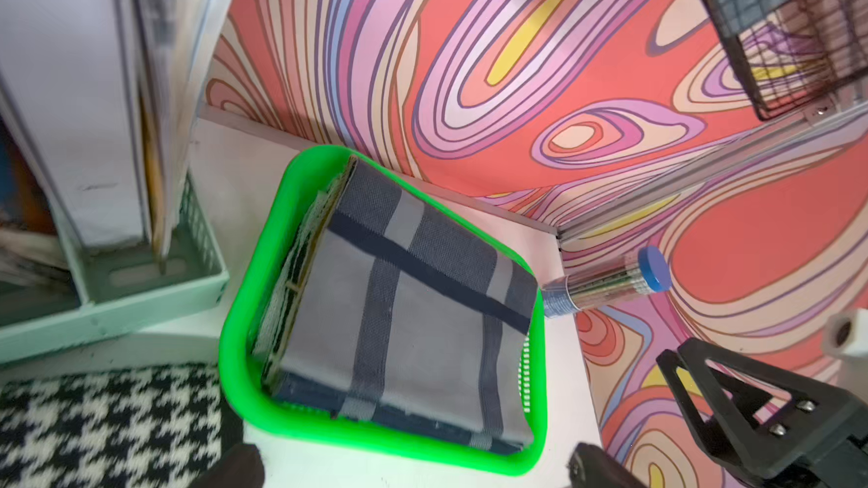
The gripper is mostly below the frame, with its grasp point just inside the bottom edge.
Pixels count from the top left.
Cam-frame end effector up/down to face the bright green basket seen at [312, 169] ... Up.
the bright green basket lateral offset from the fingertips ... 99 millimeters to the left.
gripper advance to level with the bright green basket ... 274 millimeters.
